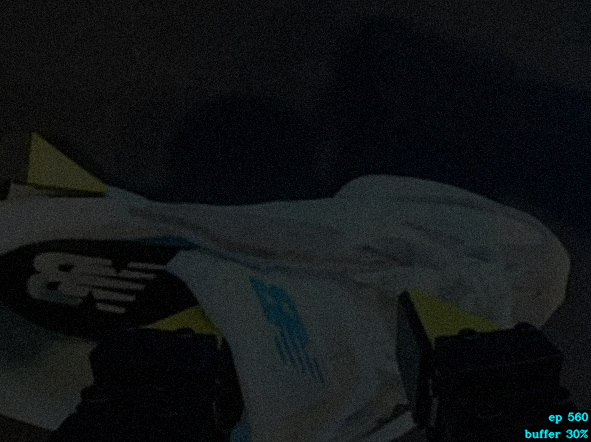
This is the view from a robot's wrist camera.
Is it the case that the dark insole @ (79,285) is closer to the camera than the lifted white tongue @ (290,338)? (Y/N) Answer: N.
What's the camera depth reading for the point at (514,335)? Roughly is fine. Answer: 9 cm.
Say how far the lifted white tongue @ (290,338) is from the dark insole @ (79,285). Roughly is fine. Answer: 10 cm.
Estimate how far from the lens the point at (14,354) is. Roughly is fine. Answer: 14 cm.
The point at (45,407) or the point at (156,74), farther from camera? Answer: The point at (156,74).
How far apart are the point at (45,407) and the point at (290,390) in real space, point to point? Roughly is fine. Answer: 9 cm.
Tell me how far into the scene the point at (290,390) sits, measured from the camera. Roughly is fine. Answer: 11 cm.
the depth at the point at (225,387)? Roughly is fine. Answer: 9 cm.
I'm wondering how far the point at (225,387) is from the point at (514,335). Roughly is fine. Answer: 6 cm.
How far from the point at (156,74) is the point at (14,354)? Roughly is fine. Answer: 14 cm.
